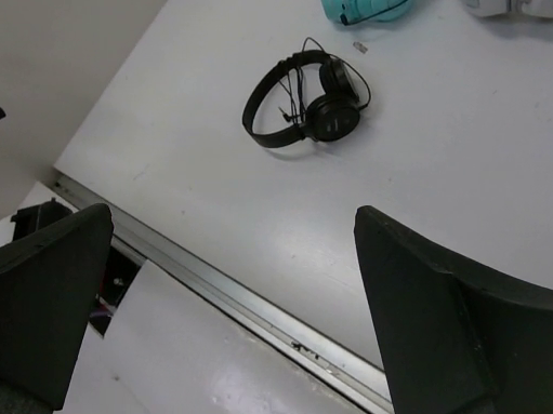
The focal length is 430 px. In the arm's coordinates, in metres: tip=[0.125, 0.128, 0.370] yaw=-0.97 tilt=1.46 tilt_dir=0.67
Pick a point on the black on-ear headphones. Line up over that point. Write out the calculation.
Black on-ear headphones: pixel (330, 118)
Spot straight below the gripper: (426, 350)
Error right in the picture: about -0.051 m
Error up in the picture: about 0.270 m
Picture right, in the arm's axes = (cos(yaw), sin(yaw)) = (cos(-0.97), sin(-0.97)) = (0.565, -0.825)
Picture up, in the arm's axes = (-sin(yaw), cos(yaw)) = (0.825, 0.565)
Move = error right * picture right + error up * picture up = -0.051 * (0.565, -0.825) + 0.270 * (0.825, 0.565) = (0.194, 0.195) m
Goal = tip + move = (0.125, 0.128) + (0.194, 0.195) = (0.319, 0.323) m
Length of the move = sqrt(0.194^2 + 0.195^2) = 0.275 m
Lined up before moving (within 0.02 m)? 0.275 >= 0.02, so no
